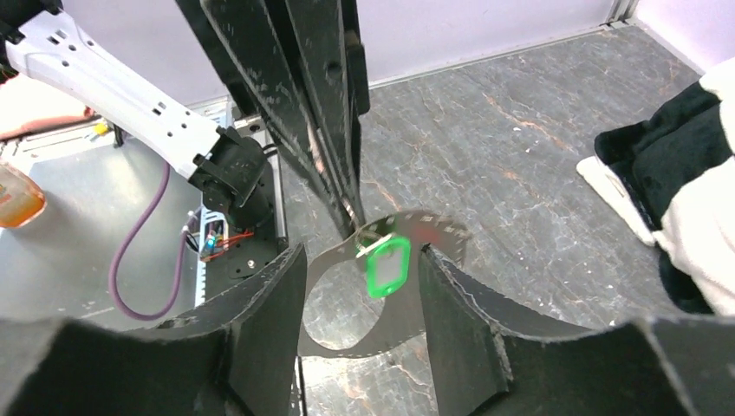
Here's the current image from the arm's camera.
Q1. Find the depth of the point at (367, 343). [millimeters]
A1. 440 mm

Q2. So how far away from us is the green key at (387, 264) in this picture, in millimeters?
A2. 178 mm

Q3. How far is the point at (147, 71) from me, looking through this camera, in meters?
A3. 0.673 m

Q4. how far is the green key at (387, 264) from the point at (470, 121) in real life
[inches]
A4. 19.5 in

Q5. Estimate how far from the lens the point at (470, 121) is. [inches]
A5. 24.2 in

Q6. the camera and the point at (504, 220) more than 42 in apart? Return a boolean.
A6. False

